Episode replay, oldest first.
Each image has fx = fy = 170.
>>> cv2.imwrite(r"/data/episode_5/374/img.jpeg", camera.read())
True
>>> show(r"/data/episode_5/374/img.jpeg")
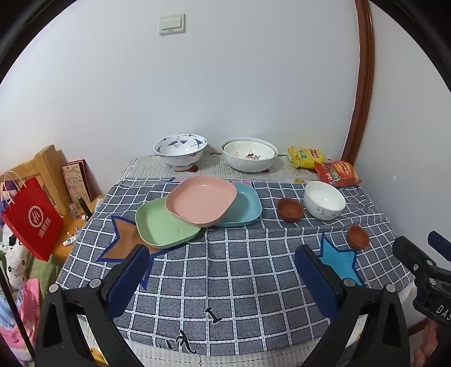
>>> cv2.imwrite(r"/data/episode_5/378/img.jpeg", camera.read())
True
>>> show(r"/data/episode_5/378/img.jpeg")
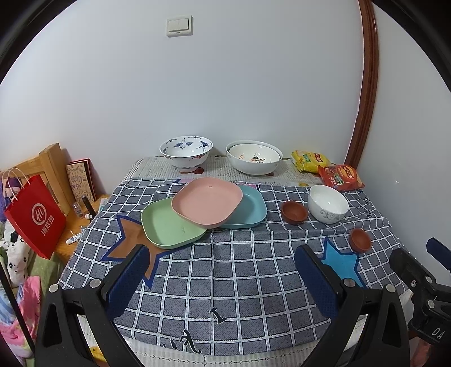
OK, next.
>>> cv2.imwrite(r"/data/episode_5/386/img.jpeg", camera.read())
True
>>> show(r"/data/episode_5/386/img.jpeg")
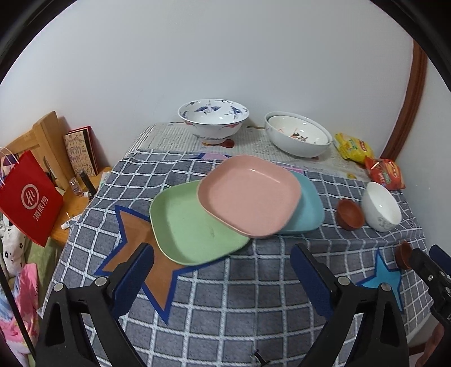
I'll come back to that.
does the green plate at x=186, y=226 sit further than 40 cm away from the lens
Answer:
No.
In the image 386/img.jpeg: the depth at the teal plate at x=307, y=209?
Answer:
30 cm.
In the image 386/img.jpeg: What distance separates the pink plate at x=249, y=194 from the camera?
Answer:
28 cm.
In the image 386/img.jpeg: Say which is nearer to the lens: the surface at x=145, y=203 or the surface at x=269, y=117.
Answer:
The surface at x=145, y=203.
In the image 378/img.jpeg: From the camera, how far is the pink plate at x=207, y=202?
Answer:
40 cm.
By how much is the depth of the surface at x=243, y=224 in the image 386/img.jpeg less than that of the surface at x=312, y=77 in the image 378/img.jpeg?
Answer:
25 cm.
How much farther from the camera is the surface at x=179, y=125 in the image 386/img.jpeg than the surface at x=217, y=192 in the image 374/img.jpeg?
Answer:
9 cm.
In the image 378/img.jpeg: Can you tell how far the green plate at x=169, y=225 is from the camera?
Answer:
38 cm.
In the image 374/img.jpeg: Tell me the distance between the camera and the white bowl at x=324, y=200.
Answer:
43 cm.
